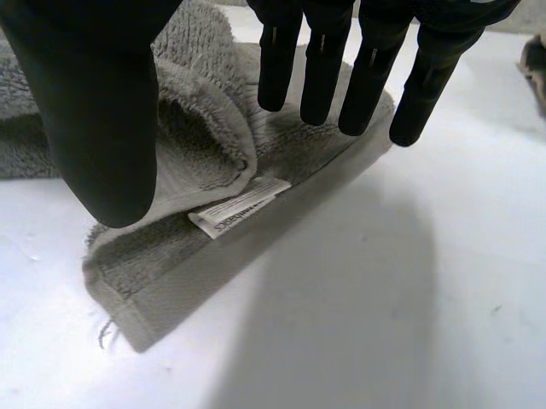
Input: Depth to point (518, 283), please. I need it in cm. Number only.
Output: 15.4
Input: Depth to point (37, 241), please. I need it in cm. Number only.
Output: 16.7
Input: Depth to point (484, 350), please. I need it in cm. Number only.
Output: 12.9
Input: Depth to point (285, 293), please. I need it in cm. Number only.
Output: 14.7
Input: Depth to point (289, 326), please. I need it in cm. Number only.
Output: 13.5
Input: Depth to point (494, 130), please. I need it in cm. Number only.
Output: 26.7
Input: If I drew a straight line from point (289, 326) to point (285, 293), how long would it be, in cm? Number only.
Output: 1.6
